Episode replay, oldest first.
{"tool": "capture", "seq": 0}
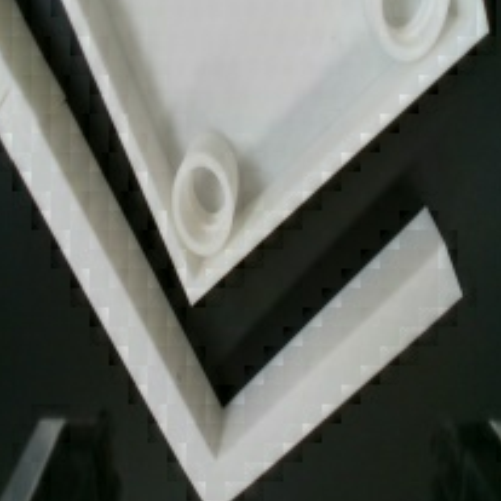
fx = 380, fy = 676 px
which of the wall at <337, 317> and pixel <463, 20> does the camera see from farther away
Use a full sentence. Of the wall at <337, 317> and pixel <463, 20>, the one sitting further away is the wall at <337, 317>.
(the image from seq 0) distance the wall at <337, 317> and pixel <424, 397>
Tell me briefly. From the wall at <337, 317> to pixel <424, 397> it is 7.6 centimetres.
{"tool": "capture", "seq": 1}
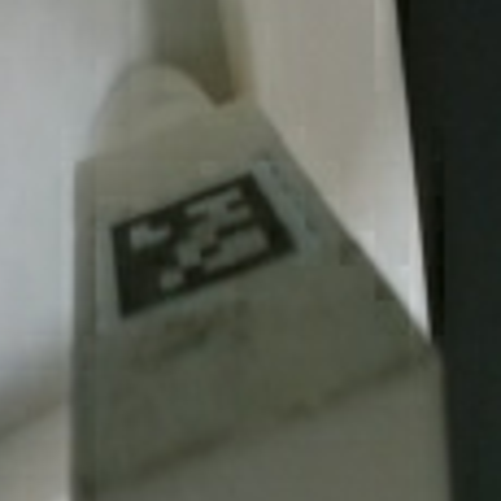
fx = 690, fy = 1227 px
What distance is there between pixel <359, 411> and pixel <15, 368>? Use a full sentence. A straight line from pixel <359, 411> to pixel <15, 368> would be 10.3 centimetres long.
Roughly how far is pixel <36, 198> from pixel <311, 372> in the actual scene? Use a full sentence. The segment joining pixel <36, 198> and pixel <311, 372> has a length of 9.2 centimetres.
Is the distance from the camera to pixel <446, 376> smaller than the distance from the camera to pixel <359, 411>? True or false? False
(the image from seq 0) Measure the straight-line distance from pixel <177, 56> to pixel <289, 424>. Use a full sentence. Measured in 3D, the distance from pixel <177, 56> to pixel <289, 424> is 13.3 centimetres.
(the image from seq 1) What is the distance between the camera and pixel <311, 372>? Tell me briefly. Pixel <311, 372> is at a depth of 6.6 centimetres.
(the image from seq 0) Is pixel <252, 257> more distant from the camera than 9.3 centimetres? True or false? True
